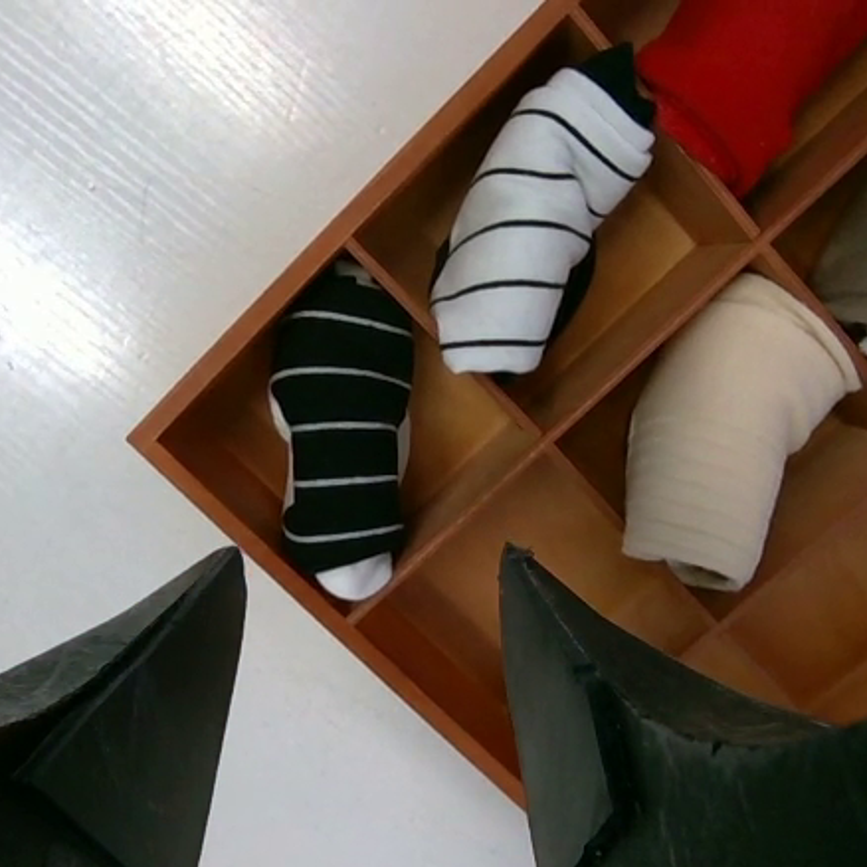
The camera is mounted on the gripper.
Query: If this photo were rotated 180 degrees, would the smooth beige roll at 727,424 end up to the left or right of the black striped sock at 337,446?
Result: left
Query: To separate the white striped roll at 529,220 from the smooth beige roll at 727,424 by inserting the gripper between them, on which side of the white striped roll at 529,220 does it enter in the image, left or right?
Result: right
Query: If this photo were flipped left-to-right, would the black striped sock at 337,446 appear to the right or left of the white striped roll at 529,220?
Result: right
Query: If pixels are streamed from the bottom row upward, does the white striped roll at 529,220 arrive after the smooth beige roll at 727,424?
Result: yes
